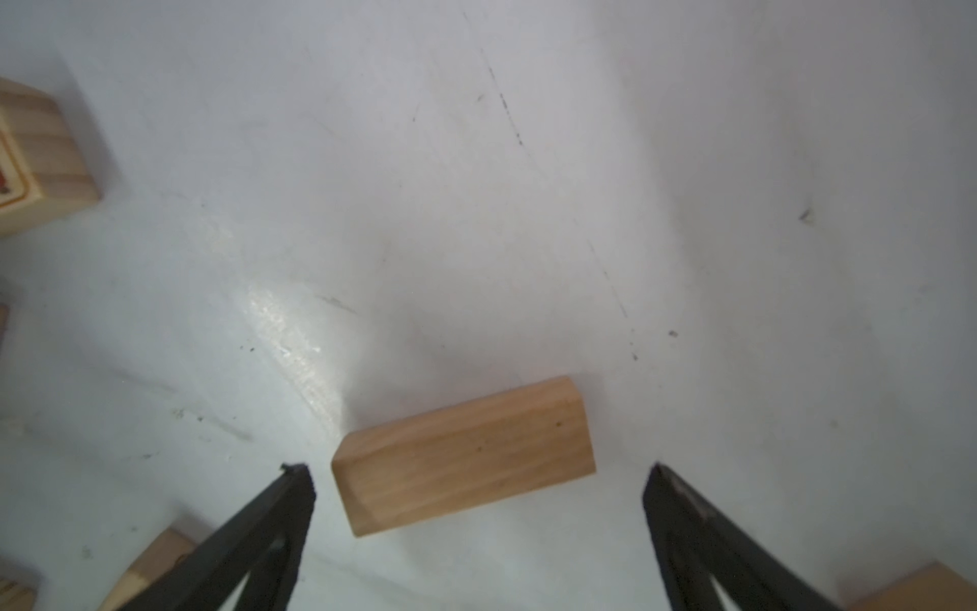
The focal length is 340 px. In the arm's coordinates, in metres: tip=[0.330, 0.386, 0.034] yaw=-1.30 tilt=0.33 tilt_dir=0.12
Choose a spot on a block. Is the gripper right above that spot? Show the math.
Block: pixel (476, 452)
Going straight down, the gripper lands at: (472, 469)
Gap right in the image ≈ 0.001 m
Gap up in the image ≈ 0.005 m
Image right, in the arm's axes = (cos(yaw), sin(yaw)) = (cos(-1.30), sin(-1.30)) = (0.267, -0.964)
Image up, in the arm's axes = (-sin(yaw), cos(yaw)) = (0.964, 0.267)
Move = gap right × image right + gap up × image up = 0.001 × (0.267, -0.964) + 0.005 × (0.964, 0.267) = (0.005, 0.000) m
New position = tip + move = (0.330, 0.386) + (0.005, 0.000) = (0.335, 0.386) m
Distance to move = √(0.005² + 0.000²) = 0.005 m
Lined up (within 0.02 m)? 0.005 < 0.02, so yes
